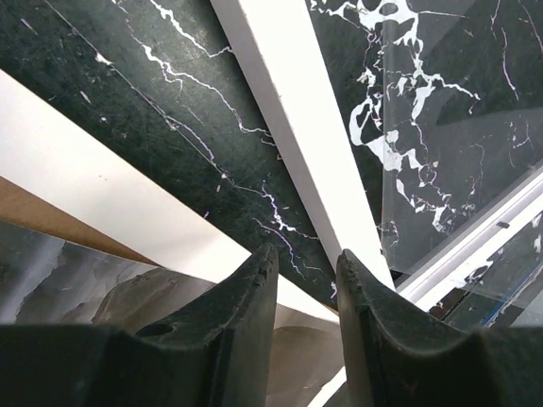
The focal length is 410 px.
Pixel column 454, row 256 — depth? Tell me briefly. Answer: The camera sees pixel column 454, row 256 at a depth of 24.3 cm.
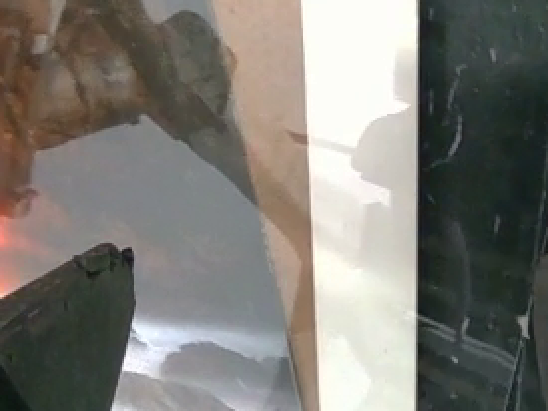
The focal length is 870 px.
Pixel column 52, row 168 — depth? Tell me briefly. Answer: The camera sees pixel column 52, row 168 at a depth of 23.2 cm.
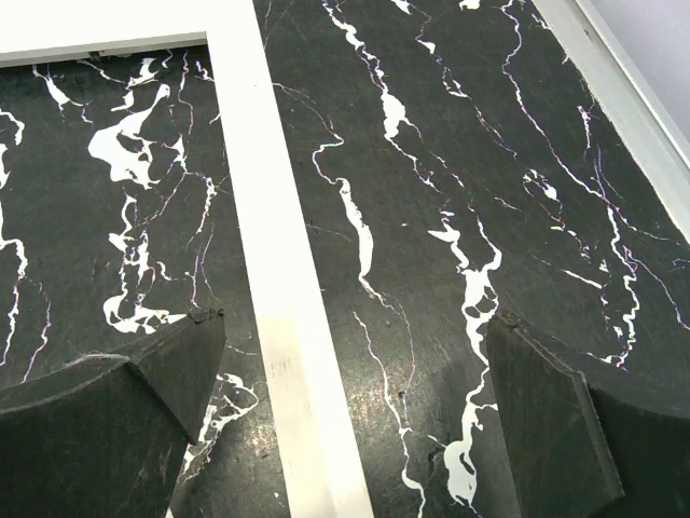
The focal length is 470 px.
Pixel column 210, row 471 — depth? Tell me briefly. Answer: The camera sees pixel column 210, row 471 at a depth of 16.0 cm.
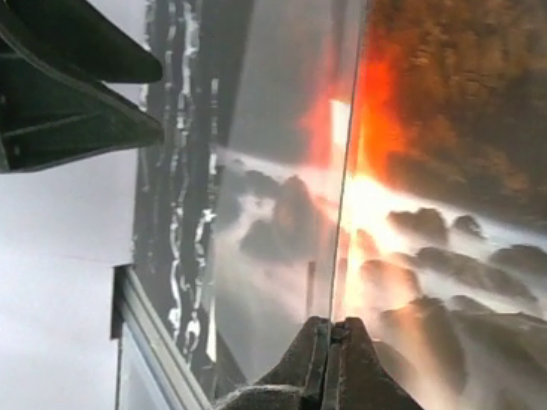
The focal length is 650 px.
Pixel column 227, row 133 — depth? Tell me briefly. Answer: The camera sees pixel column 227, row 133 at a depth of 43.4 cm.
